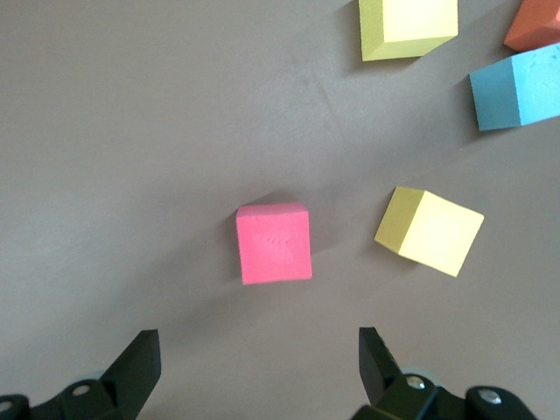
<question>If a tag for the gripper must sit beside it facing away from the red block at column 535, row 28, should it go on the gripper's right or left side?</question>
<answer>left</answer>
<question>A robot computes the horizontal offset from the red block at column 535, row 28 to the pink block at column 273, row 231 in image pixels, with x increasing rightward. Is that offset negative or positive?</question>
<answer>negative</answer>
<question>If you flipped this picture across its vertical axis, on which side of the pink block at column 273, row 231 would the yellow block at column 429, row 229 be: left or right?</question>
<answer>left</answer>
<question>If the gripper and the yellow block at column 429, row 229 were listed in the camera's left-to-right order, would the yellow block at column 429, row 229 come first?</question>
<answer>no</answer>
